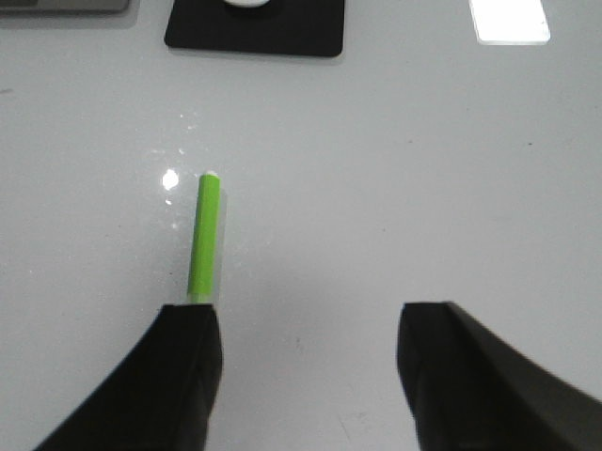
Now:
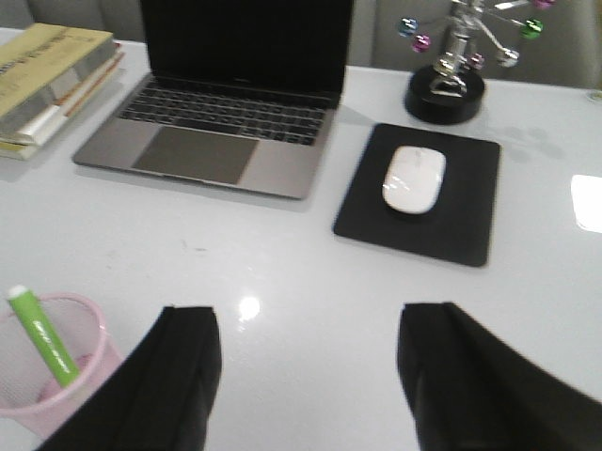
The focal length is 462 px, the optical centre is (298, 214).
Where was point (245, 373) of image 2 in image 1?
[83, 215]
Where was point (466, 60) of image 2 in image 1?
out of view
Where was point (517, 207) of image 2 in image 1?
out of view
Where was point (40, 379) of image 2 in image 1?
out of view
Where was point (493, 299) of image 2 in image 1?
[347, 86]
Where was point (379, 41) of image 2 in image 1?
out of view
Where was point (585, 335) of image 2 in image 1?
[440, 104]
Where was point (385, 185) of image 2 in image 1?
out of view
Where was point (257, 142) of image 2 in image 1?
out of view
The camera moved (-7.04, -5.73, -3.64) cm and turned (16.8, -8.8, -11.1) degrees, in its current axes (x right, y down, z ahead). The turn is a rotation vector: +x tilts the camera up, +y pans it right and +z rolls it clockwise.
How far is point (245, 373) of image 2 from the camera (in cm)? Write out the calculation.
Match in image 1: (83, 215)
Lens distortion: small
Corrected for the turn = (83, 215) rotated by (-16.8, 8.8, 11.1) degrees = (150, 315)
Disparity in x = 150 - 245 = -95 px
Pixels from centre = 150 - 298 = -148 px
Depth = (focal length · move right - pixels from centre · move ahead) / disparity = (462 · (-7.04) - (-148) · (-3.64)) / (-95) = (-3252.48 - 538.72) / (-95) = -3791.2 / (-95) = 39.9 cm
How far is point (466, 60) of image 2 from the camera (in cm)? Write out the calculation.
Match in image 1: out of view, so can't triangulate
Depth by eye ≈ 61.4 cm
